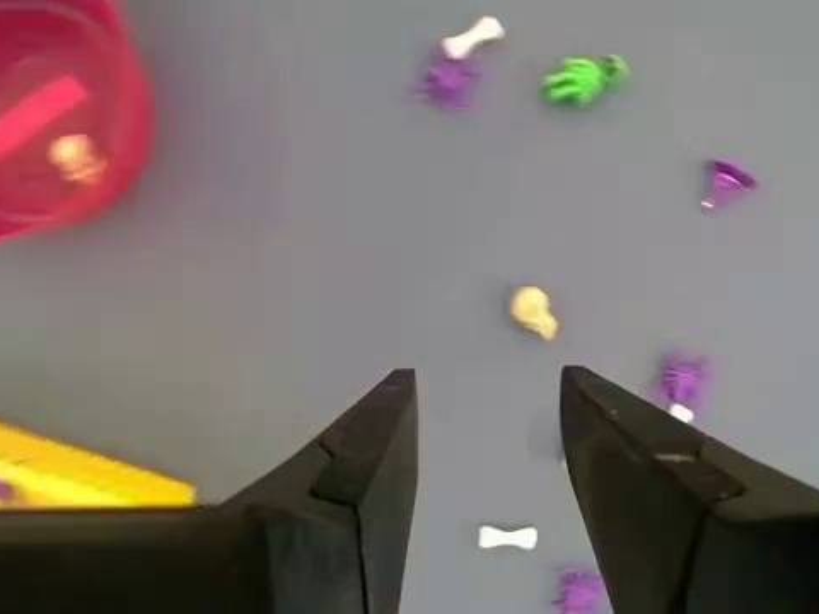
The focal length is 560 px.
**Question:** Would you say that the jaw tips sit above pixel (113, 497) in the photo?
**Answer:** yes

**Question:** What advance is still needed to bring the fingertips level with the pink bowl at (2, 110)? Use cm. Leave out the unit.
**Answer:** 14.9

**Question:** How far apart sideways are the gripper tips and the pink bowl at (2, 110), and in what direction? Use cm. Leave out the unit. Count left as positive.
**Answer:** 18.7

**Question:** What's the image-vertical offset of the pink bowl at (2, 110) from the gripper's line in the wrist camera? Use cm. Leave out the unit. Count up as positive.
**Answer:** 5.1

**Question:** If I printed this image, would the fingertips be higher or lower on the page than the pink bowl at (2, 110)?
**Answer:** lower

